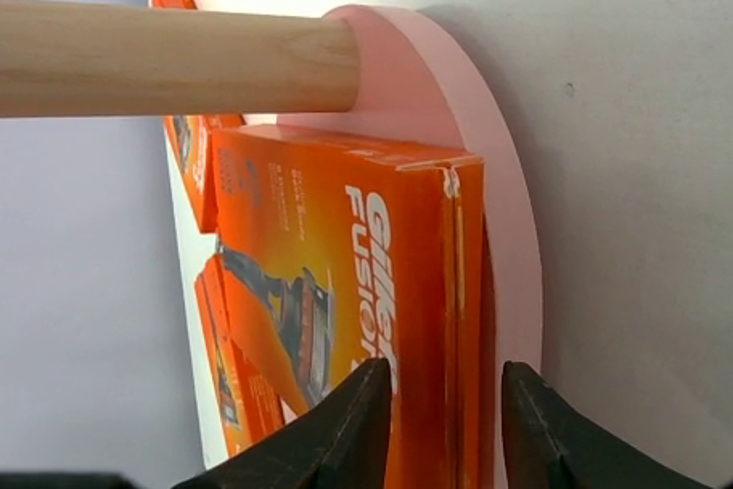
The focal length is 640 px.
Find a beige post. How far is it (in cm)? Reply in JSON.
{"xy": [12, 58], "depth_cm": 15.5}
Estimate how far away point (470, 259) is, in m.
0.152
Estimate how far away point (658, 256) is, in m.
0.149
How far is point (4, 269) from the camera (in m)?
0.666
